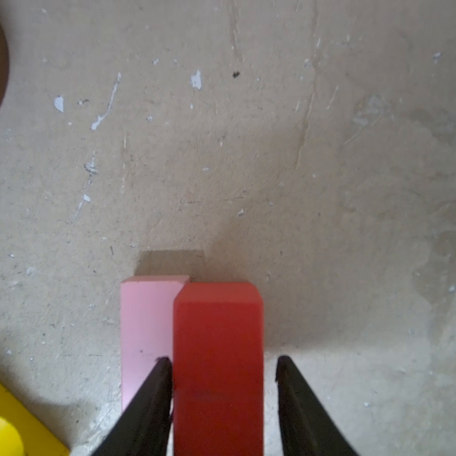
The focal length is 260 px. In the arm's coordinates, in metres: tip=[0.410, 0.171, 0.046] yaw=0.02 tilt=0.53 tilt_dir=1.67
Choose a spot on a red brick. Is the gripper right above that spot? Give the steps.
Red brick: at (217, 355)
Going straight down, the gripper lands at: (220, 373)
Error right in the picture ≈ 0.000 m
Error up in the picture ≈ 0.011 m
Picture right, in the arm's axes = (cos(yaw), sin(yaw)) = (cos(0.02), sin(0.02)) = (1.000, 0.020)
Picture up, in the arm's axes = (-sin(yaw), cos(yaw)) = (-0.020, 1.000)
Move = error right × picture right + error up × picture up = 0.000 × (1.000, 0.020) + 0.011 × (-0.020, 1.000) = (0.000, 0.011) m
New position = tip + move = (0.410, 0.171) + (0.000, 0.011) = (0.410, 0.182) m
Length of the move = √(0.000² + 0.011²) = 0.011 m
Lined up (within 0.02 m)? 0.011 < 0.02, so yes
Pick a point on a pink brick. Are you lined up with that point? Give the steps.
Pink brick: at (147, 322)
Going straight down, the gripper lands at: (220, 373)
Error right in the picture ≈ -0.033 m
Error up in the picture ≈ 0.012 m
Picture right, in the arm's axes = (cos(yaw), sin(yaw)) = (cos(0.02), sin(0.02)) = (1.000, 0.020)
Picture up, in the arm's axes = (-sin(yaw), cos(yaw)) = (-0.020, 1.000)
Move = error right × picture right + error up × picture up = -0.033 × (1.000, 0.020) + 0.012 × (-0.020, 1.000) = (-0.033, 0.011) m
New position = tip + move = (0.410, 0.171) + (-0.033, 0.011) = (0.377, 0.182) m
Length of the move = √((-0.033)² + 0.011²) = 0.035 m
Lined up (within 0.02 m)? 0.035 ≥ 0.02, so no
